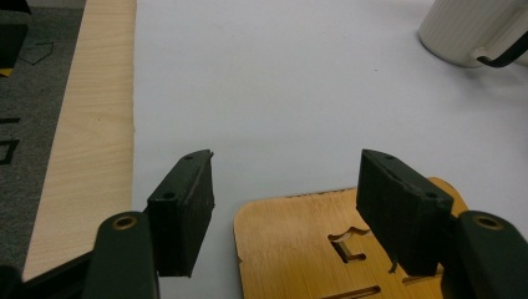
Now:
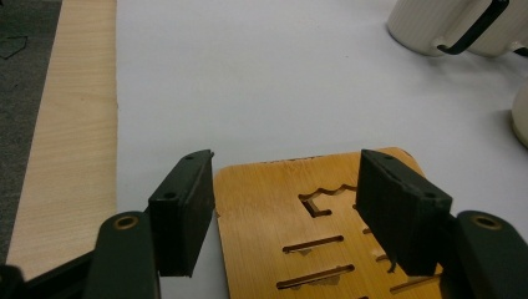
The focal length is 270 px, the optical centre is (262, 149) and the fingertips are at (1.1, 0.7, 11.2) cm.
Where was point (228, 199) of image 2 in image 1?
[251, 241]
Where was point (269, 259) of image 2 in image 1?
out of view
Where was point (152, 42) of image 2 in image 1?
[171, 58]
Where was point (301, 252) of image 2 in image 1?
out of view
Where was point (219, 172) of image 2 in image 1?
[241, 209]
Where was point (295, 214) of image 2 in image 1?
[325, 259]
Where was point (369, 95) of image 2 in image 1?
[401, 113]
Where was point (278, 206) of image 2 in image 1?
[306, 248]
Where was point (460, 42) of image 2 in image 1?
[505, 55]
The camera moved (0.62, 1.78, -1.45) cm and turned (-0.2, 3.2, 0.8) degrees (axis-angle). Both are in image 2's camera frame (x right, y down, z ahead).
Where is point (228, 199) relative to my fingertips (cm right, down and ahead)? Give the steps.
Match in image 1: (251, 241)
Lens distortion: small
Corrected for the turn = (251, 241) rotated by (0.2, -3.2, -0.8) degrees = (237, 241)
Shift in y = 241 − 199 = 42 px
Pixels from centre = 241 − 149 = 92 px
Depth = (focal length × move down − pixels from centre × move ahead) ÷ shift = (270 × 1.78 − 92 × (-1.45)) ÷ 42 = (480.6 − (-133.4)) ÷ 42 = 614 ÷ 42 = 14.6 cm
Right of the camera = (x − centre x) × depth ÷ focal length = (228 − 262) × 14.6 ÷ 270 = -1.8 cm
Down from the camera = (y − centre y) × depth ÷ focal length = (199 − 149) × 14.6 ÷ 270 = 2.7 cm
From the fingertips = (right, down, depth) − fingertips = (-1.8, 2.7, 14.6) − (1.1, 0.7, 11.2) = (-2.9, 2.0, 3.4) cm
Would the fingertips close on that exact spot? no
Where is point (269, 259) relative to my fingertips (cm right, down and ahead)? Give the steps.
Match in image 1: out of view, so can't triangulate
Depth by eye ≈ 13.5 cm
Right of the camera = (x − centre x) × depth ÷ focal length = (269 − 262) × 13.5 ÷ 270 = 0.3 cm
Down from the camera = (y − centre y) × depth ÷ focal length = (259 − 149) × 13.5 ÷ 270 = 5.5 cm
From the fingertips = (right, down, depth) − fingertips = (0.3, 5.5, 13.5) − (1.1, 0.7, 11.2) = (-0.8, 4.8, 2.3) cm
Would the fingertips close on that exact spot? no
